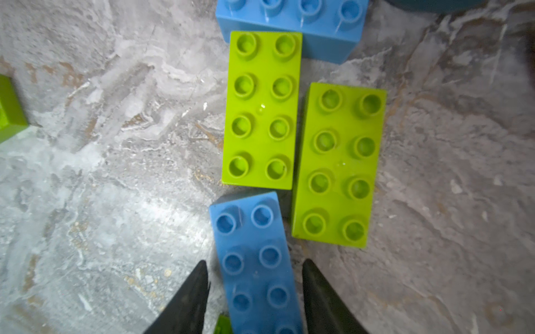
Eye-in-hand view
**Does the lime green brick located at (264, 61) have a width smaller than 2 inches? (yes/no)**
Yes

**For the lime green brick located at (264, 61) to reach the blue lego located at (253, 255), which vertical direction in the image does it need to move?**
down

